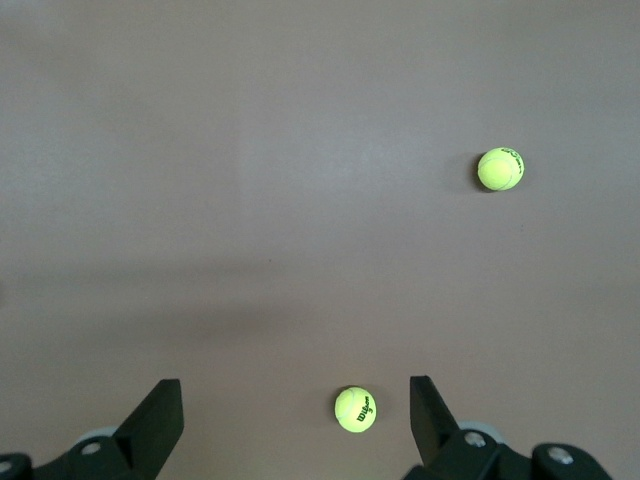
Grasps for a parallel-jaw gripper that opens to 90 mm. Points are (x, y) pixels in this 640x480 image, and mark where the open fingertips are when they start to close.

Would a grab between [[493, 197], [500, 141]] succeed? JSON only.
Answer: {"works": true}

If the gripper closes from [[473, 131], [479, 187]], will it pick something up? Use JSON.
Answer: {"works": false, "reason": "slips"}

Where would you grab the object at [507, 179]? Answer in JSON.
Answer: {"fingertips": [[495, 142], [499, 196]]}

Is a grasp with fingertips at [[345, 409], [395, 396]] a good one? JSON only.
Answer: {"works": false, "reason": "finger_hits_object"}

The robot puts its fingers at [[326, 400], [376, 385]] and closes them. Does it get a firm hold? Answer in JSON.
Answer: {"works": false, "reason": "slips"}

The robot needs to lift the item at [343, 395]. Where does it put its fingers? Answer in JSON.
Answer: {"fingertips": [[329, 413], [379, 400]]}

